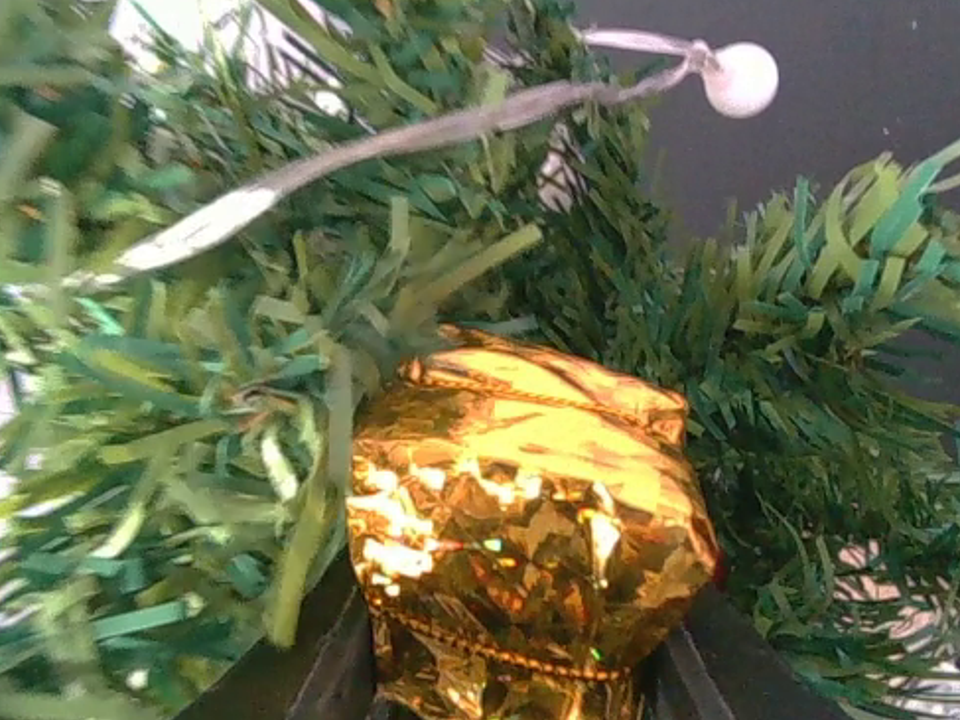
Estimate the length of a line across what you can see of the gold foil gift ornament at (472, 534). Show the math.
True size ~ 3.2 cm
Edge pixels: (352, 490), (685, 612)
Size in pixels = sqrt((685 - 352)**2 + (612 - 490)**2) = 355 px
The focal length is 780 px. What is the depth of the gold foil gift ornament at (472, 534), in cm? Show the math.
Distance = focal length * true size / size in pixels = 780 * 3.2 / 355 = 7.0 cm
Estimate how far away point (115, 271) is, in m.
0.079
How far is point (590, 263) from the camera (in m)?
0.158
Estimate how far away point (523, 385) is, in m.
0.081
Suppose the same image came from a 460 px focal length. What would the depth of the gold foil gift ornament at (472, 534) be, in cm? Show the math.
Distance = focal length * true size / size in pixels = 460 * 3.2 / 355 = 4.1 cm
